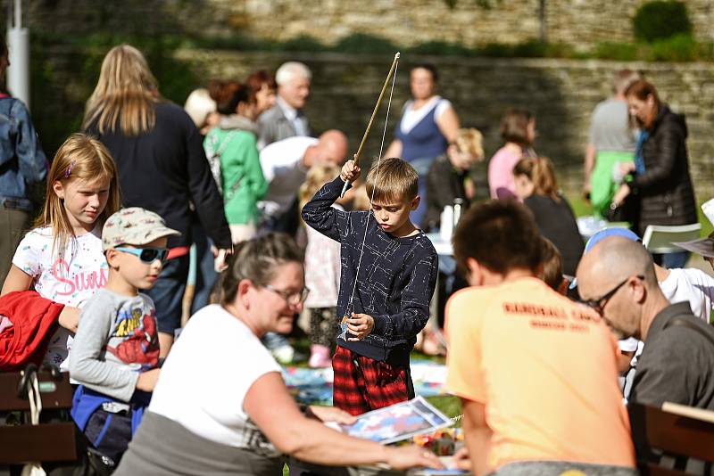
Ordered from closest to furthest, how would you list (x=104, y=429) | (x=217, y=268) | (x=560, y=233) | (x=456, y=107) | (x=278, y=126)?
1. (x=104, y=429)
2. (x=217, y=268)
3. (x=560, y=233)
4. (x=278, y=126)
5. (x=456, y=107)

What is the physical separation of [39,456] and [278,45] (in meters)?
31.1

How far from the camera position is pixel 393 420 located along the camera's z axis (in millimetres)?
6143

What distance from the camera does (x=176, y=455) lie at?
588 centimetres

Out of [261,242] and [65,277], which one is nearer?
[261,242]

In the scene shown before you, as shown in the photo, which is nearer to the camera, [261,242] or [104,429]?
[261,242]

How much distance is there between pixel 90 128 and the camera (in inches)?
427

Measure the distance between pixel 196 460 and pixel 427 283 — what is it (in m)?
2.53

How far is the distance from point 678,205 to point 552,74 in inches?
892

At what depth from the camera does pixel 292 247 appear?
596 cm

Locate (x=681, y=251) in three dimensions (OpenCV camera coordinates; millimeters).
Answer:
(2434, 104, 14388)

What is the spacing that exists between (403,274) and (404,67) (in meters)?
28.6

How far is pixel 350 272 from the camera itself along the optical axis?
8.52m

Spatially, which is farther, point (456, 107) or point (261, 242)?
point (456, 107)

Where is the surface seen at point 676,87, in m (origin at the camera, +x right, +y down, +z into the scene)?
(6.32, -2.97, 37.89)

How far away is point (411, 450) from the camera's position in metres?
5.68

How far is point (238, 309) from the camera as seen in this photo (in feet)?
19.6

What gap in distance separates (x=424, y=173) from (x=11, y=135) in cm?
721

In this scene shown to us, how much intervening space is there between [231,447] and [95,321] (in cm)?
141

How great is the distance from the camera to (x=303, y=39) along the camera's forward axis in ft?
127

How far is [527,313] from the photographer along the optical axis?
5.40 m

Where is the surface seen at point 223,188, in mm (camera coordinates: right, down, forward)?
(-945, -351, 13582)

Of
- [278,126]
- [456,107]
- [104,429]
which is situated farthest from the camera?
[456,107]
